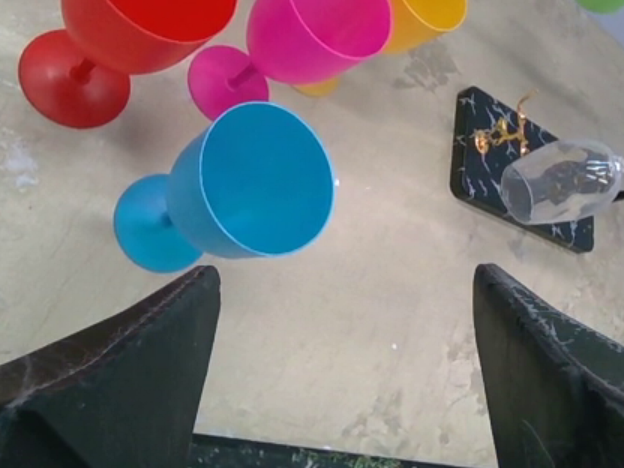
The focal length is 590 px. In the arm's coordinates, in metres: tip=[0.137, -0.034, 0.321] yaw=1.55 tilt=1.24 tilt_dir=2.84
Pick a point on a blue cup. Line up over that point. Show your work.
Blue cup: pixel (248, 189)
Going straight down, the gripper lands at: (60, 331)
Gap right in the image ≈ 0.079 m
Gap up in the image ≈ 0.090 m
Image right, in the arm's axes = (cos(yaw), sin(yaw)) = (cos(1.55), sin(1.55)) = (0.021, 1.000)
Image up, in the arm's axes = (-sin(yaw), cos(yaw)) = (-1.000, 0.021)
Move = gap right · image right + gap up · image up = 0.079 · (0.021, 1.000) + 0.090 · (-1.000, 0.021) = (-0.088, 0.081) m
Target = tip + move = (0.137, -0.034) + (-0.088, 0.081) = (0.049, 0.047) m
Length of the move = √((-0.088)² + 0.081²) = 0.120 m
Lined up before moving (within 0.02 m)? 0.120 ≥ 0.02, so no
